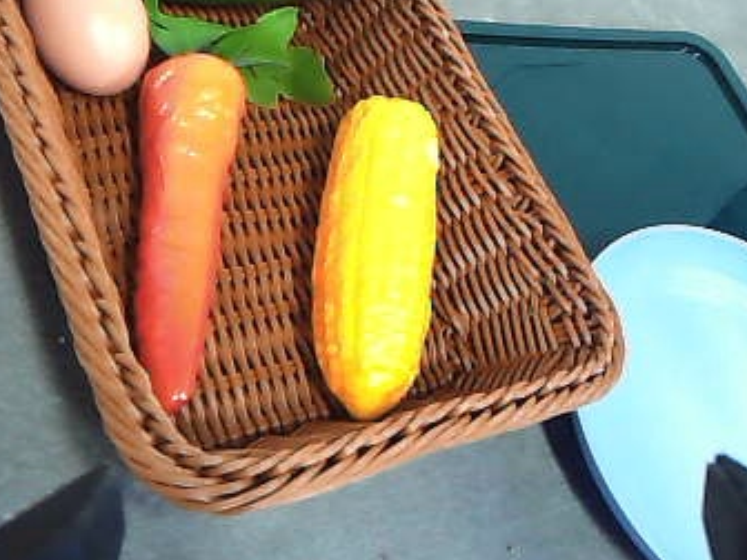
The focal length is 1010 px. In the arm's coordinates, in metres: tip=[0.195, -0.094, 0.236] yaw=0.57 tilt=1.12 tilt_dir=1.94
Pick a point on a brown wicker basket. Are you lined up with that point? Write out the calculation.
Brown wicker basket: pixel (561, 370)
Spot straight below the gripper: below the image
Offset right in the image ≈ 0.120 m
Offset up in the image ≈ 0.148 m
Image right, in the arm's axes = (cos(yaw), sin(yaw)) = (cos(0.57), sin(0.57)) = (0.842, 0.540)
Image up, in the arm's axes = (-sin(yaw), cos(yaw)) = (-0.540, 0.842)
Move = offset right * image right + offset up * image up = 0.120 * (0.842, 0.540) + 0.148 * (-0.540, 0.842) = (0.021, 0.189) m
New position = tip + move = (0.195, -0.094) + (0.021, 0.189) = (0.216, 0.095) m
Distance to move = sqrt(0.021^2 + 0.189^2) = 0.190 m
Lined up (within 0.02 m)? 0.190 >= 0.02, so no
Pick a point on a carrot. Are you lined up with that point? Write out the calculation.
Carrot: pixel (183, 212)
Spot straight below the gripper: below the image
Offset right in the image ≈ -0.021 m
Offset up in the image ≈ 0.182 m
Image right, in the arm's axes = (cos(yaw), sin(yaw)) = (cos(0.57), sin(0.57)) = (0.842, 0.540)
Image up, in the arm's axes = (-sin(yaw), cos(yaw)) = (-0.540, 0.842)
Move = offset right * image right + offset up * image up = -0.021 * (0.842, 0.540) + 0.182 * (-0.540, 0.842) = (-0.116, 0.142) m
New position = tip + move = (0.195, -0.094) + (-0.116, 0.142) = (0.079, 0.048) m
Distance to move = sqrt((-0.116)^2 + 0.142^2) = 0.183 m
Lined up (within 0.02 m)? 0.183 >= 0.02, so no
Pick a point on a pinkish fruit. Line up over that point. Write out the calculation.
Pinkish fruit: pixel (85, 18)
Spot straight below the gripper: below the image
Offset right in the image ≈ -0.071 m
Offset up in the image ≈ 0.250 m
Image right, in the arm's axes = (cos(yaw), sin(yaw)) = (cos(0.57), sin(0.57)) = (0.842, 0.540)
Image up, in the arm's axes = (-sin(yaw), cos(yaw)) = (-0.540, 0.842)
Move = offset right * image right + offset up * image up = -0.071 * (0.842, 0.540) + 0.250 * (-0.540, 0.842) = (-0.195, 0.172) m
New position = tip + move = (0.195, -0.094) + (-0.195, 0.172) = (0.000, 0.078) m
Distance to move = sqrt((-0.195)^2 + 0.172^2) = 0.260 m
Lined up before moving (within 0.02 m)? 0.260 >= 0.02, so no
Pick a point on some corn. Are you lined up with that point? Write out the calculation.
Corn: pixel (374, 252)
Spot straight below the gripper: below the image
Offset right in the image ≈ 0.046 m
Offset up in the image ≈ 0.179 m
Image right, in the arm's axes = (cos(yaw), sin(yaw)) = (cos(0.57), sin(0.57)) = (0.842, 0.540)
Image up, in the arm's axes = (-sin(yaw), cos(yaw)) = (-0.540, 0.842)
Move = offset right * image right + offset up * image up = 0.046 * (0.842, 0.540) + 0.179 * (-0.540, 0.842) = (-0.058, 0.176) m
New position = tip + move = (0.195, -0.094) + (-0.058, 0.176) = (0.137, 0.082) m
Distance to move = sqrt((-0.058)^2 + 0.176^2) = 0.185 m
Lined up (within 0.02 m)? 0.185 >= 0.02, so no
